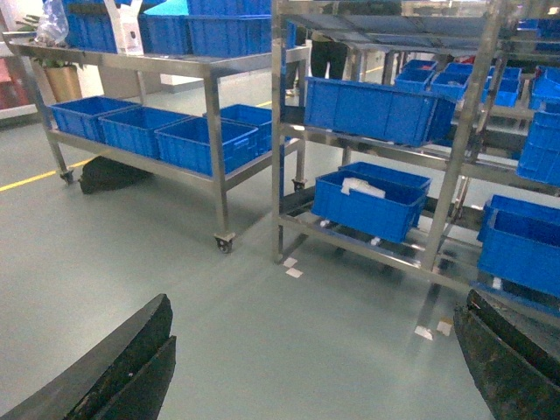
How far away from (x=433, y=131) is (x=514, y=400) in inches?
50.35

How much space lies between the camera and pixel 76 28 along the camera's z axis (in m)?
1.827

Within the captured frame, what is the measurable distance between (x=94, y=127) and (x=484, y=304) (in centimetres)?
228.0

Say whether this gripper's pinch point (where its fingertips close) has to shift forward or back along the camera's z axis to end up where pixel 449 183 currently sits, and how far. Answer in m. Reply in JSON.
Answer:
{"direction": "forward", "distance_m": 0.973}

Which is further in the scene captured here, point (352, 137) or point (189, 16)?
point (189, 16)

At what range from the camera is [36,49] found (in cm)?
190.4

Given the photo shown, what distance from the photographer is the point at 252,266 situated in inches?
66.74

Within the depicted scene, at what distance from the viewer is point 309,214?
1.807m

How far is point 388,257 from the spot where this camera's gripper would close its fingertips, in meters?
1.282

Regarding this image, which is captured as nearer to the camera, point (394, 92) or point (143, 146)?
point (394, 92)

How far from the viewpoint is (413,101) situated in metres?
1.112

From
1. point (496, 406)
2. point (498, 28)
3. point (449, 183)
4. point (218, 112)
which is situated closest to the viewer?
point (496, 406)

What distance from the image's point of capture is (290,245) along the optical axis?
1851 millimetres

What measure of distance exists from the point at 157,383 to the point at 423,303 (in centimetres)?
156.2

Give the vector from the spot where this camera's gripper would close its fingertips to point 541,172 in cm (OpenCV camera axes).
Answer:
(61.0, -13.9, 76.5)

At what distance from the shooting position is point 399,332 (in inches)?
53.78

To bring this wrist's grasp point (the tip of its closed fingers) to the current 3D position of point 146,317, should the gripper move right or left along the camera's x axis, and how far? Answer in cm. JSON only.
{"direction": "left", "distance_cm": 4.3}

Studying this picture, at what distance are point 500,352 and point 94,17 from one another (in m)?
2.147

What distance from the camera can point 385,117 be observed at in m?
1.174

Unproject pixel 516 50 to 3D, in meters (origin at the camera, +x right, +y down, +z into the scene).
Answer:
(0.793, -0.593, 1.226)

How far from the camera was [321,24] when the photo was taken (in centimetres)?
126.9

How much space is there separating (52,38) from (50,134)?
24.21 inches

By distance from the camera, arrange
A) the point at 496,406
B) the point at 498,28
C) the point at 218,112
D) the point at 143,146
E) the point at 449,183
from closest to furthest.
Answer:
the point at 496,406, the point at 498,28, the point at 449,183, the point at 218,112, the point at 143,146

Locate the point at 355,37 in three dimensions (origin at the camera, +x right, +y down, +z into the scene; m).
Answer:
(0.269, -0.737, 1.418)

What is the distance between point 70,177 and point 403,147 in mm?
2322

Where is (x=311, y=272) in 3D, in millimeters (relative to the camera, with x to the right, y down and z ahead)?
(104, 248, 1667)

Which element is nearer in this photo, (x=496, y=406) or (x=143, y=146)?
(x=496, y=406)
